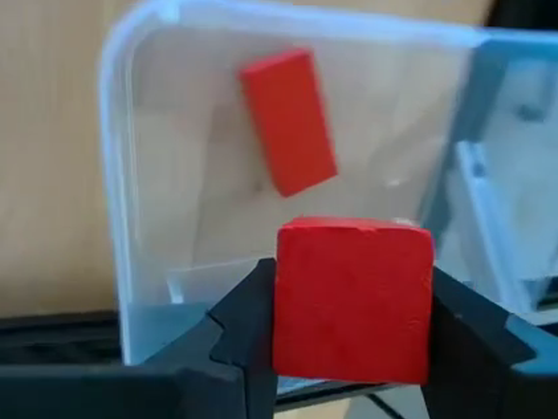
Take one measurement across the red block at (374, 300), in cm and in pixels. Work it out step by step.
True size ≈ 2.9 cm
Endpoints: (274, 295), (430, 304)
Size in pixels = √((430 − 274)² + (304 − 295)²) = 156 px
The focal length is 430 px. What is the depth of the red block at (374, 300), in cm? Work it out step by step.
Distance from the camera = focal length × true size ÷ size in pixels = 430 × 2.9 ÷ 156 = 8.0 cm
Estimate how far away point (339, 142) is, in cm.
22.8
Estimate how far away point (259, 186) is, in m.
0.219
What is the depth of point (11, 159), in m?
0.169
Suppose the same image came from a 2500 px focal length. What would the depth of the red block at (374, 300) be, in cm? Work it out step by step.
Distance from the camera = focal length × true size ÷ size in pixels = 2500 × 2.9 ÷ 156 = 46.5 cm
